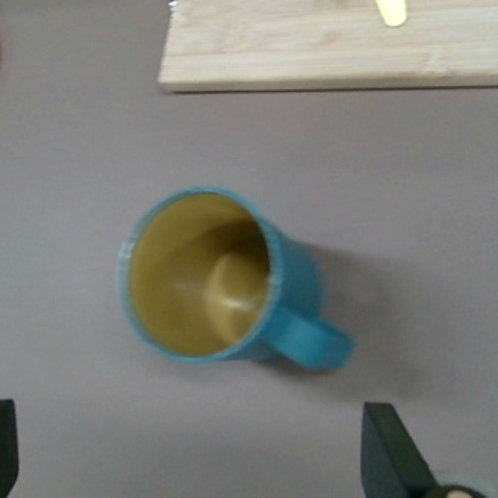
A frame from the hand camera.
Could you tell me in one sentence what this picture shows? A blue-teal mug with a yellowish inside sits on a plain grey surface, with part of a light wooden board at the top and dark gripper fingers at the lower edges.
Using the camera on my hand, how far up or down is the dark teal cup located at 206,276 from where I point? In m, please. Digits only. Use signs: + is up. 0.006
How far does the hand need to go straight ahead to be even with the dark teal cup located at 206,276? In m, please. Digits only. 0.203
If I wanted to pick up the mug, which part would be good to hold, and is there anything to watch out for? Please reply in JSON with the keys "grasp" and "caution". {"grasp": "the handle, which points toward the lower right, or the rim", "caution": "grip it firmly and keep it from tipping or rolling"}
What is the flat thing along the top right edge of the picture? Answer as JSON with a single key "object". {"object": "a light wooden board"}
